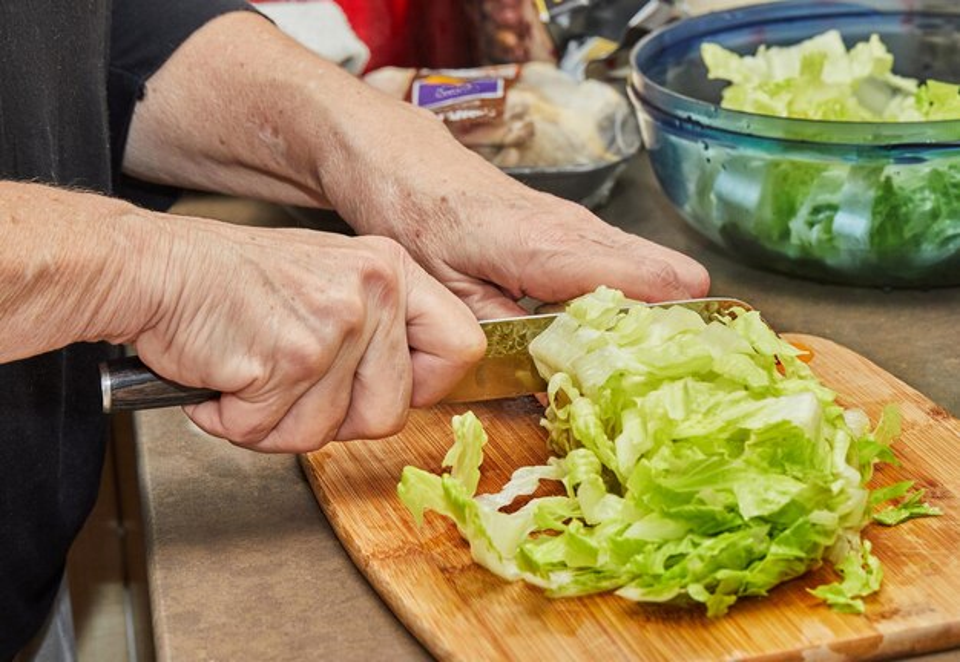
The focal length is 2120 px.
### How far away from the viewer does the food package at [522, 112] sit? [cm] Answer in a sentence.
From the viewpoint of this photo, the food package at [522, 112] is 131.0 centimetres away.

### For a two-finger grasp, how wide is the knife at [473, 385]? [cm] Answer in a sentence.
Side to side, the width of the knife at [473, 385] is about 4.1 centimetres.

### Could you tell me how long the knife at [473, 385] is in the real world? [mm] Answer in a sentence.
The true length of the knife at [473, 385], not its pixel size, is 311 millimetres.

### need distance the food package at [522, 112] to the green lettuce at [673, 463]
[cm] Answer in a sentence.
The food package at [522, 112] and the green lettuce at [673, 463] sit about 43.1 centimetres from each other.

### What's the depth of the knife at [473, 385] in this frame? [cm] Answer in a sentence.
Along the camera's viewing axis, the knife at [473, 385] is 101.7 centimetres out.

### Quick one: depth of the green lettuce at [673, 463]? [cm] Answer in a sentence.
The green lettuce at [673, 463] lies at roughly 92.9 centimetres from the camera.

